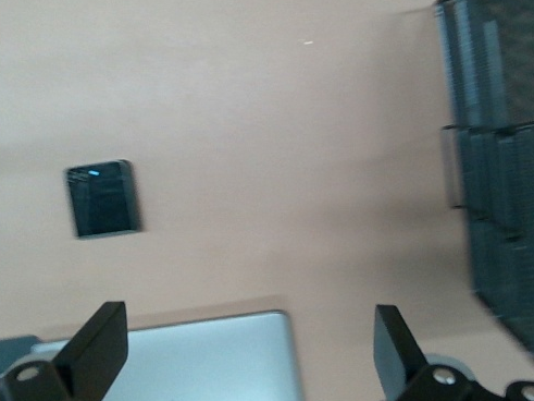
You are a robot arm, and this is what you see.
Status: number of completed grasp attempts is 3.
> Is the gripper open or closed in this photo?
The gripper is open.
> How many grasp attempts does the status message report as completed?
The status message reports 3 completed grasp attempts.
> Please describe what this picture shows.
The picture shows a pale surface holding a small dark rectangular object, a flat light blue-grey object with rounded corners, and part of a dark ridged object at the right, with two dark gripper fingers at the bottom edge.
> How far does the arm still need to advance before the fingertips are even with the point at pixel (194,368), in cm? Reply in plain English.
Approximately 30.6 cm.
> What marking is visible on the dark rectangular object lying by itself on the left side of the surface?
A small light blue mark
